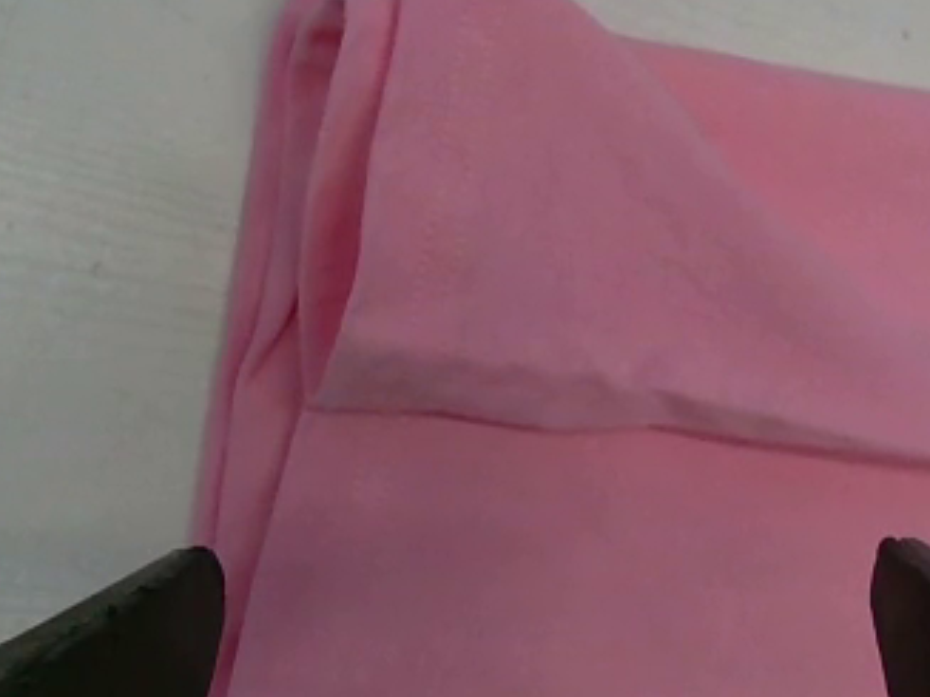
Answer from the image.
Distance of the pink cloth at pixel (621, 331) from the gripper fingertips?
Roughly 8.6 centimetres.
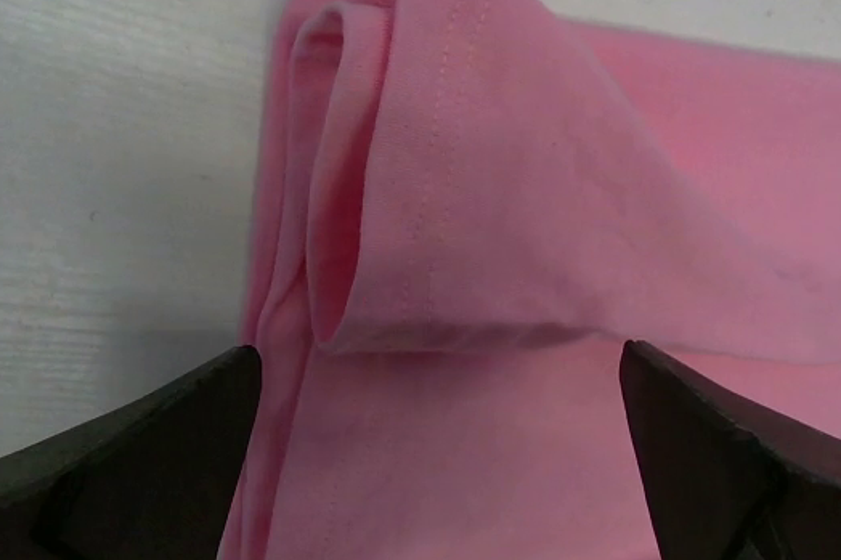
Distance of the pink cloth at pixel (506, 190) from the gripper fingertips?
Roughly 4.2 centimetres.
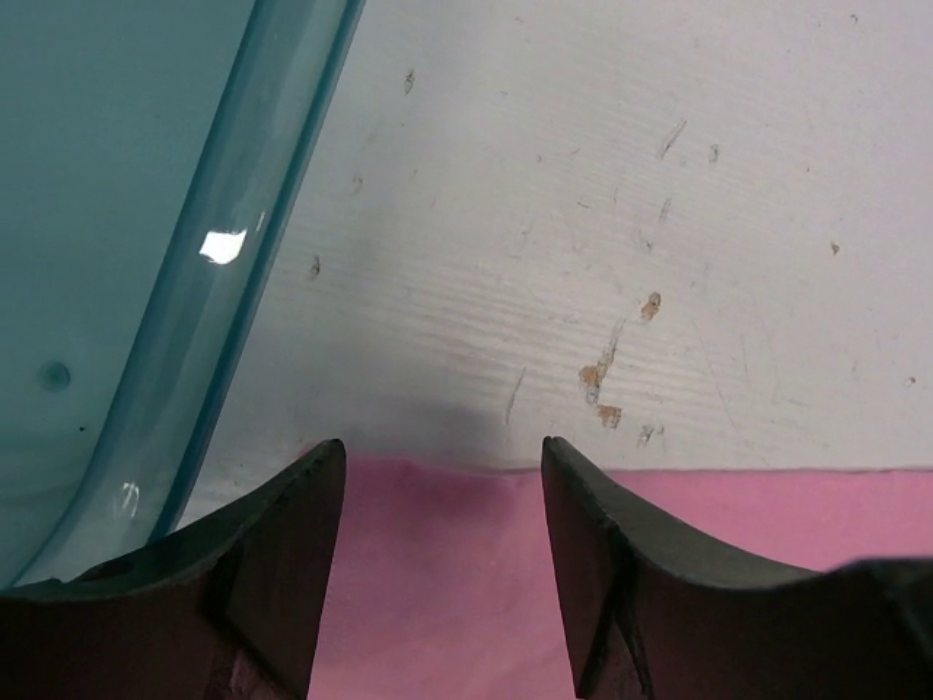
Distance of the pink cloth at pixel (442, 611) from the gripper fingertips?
Roughly 6.5 centimetres.
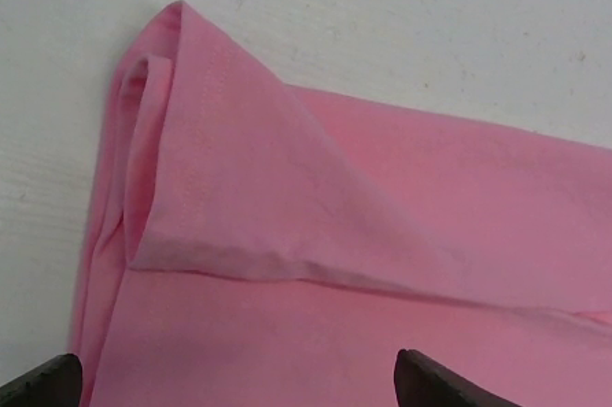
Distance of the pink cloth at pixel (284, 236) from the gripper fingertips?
Roughly 8.1 centimetres.
